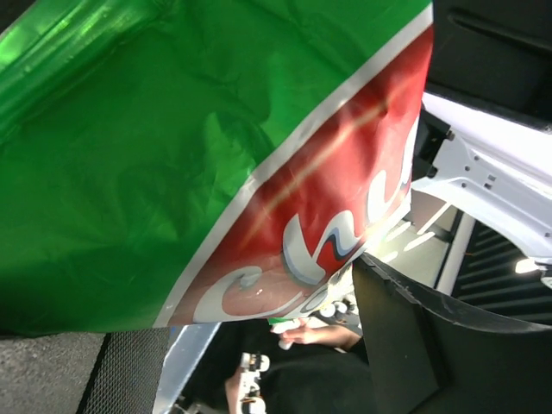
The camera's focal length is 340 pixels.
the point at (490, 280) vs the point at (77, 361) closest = point at (77, 361)
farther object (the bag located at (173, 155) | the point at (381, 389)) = point at (381, 389)
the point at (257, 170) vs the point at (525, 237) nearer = point at (257, 170)
